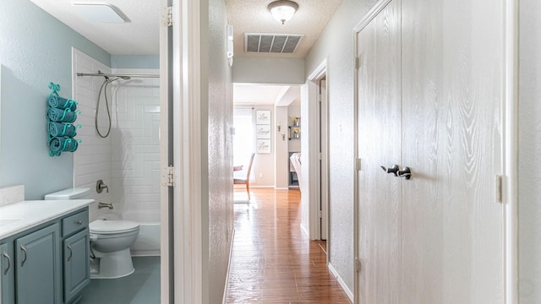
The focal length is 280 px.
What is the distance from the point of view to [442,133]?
1179 mm

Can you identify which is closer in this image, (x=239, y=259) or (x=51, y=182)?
(x=51, y=182)

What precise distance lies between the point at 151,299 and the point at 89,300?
0.53 meters

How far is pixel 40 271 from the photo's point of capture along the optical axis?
1762 mm

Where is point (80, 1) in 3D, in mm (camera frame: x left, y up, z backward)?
(1506, 1198, -2250)

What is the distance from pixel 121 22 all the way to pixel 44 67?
2.51 ft

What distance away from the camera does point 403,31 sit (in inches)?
58.0

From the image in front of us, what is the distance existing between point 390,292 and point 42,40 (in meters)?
3.25

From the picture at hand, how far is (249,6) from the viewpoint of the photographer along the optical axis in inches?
102

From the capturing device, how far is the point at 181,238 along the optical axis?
1253mm

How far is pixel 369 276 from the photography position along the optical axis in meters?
1.92

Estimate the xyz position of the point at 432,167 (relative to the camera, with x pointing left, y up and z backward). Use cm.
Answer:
(-71, -7, -125)

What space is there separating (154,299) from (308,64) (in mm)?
3253

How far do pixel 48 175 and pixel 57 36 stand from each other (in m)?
1.26

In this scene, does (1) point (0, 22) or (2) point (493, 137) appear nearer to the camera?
(2) point (493, 137)

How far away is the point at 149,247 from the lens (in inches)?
133

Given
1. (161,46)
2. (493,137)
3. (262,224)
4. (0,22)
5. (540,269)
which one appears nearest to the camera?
(540,269)

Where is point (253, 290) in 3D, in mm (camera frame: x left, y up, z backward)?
(149, -1193, -2432)

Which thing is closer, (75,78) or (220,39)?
(220,39)

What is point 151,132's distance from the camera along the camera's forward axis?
347 centimetres

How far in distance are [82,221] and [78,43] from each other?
186 cm

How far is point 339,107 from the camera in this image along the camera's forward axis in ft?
8.62

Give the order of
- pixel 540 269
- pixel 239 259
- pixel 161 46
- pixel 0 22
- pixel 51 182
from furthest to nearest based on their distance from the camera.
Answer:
1. pixel 239 259
2. pixel 51 182
3. pixel 0 22
4. pixel 161 46
5. pixel 540 269
